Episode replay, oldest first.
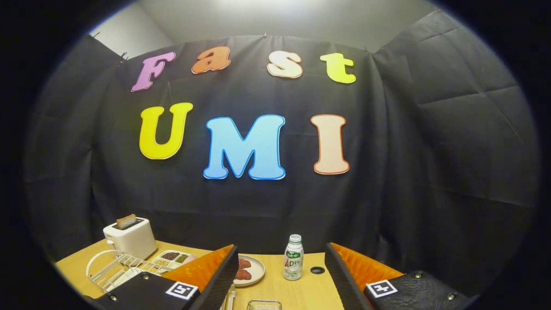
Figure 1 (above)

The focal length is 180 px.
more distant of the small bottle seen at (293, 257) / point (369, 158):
point (369, 158)
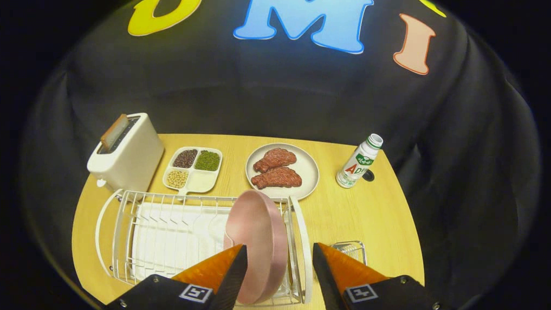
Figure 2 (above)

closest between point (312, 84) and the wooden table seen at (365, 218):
the wooden table seen at (365, 218)
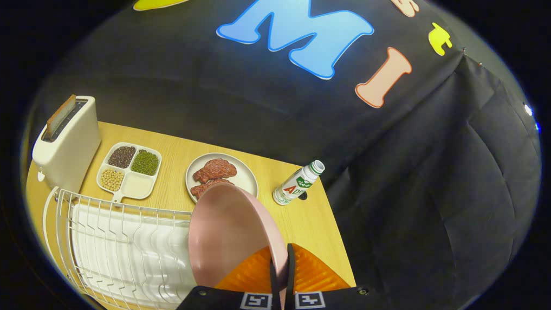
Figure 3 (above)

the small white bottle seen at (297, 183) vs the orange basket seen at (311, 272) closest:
the orange basket
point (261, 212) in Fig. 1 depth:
27 in
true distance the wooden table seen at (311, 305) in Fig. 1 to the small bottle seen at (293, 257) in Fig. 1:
7 in
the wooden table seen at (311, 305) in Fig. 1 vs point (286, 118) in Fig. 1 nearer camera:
the wooden table seen at (311, 305) in Fig. 1
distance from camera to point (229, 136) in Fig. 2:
24 in
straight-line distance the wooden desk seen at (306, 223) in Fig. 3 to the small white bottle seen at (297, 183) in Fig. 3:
7 in
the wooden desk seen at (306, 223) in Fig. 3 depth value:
20 in
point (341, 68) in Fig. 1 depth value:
32 in
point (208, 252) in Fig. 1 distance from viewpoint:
24 in
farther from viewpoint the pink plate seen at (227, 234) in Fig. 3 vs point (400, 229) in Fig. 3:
point (400, 229) in Fig. 3
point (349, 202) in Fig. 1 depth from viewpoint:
28 in
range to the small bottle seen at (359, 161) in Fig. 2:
16 in
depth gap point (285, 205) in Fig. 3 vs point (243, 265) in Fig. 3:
17 in
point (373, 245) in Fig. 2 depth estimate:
14 in
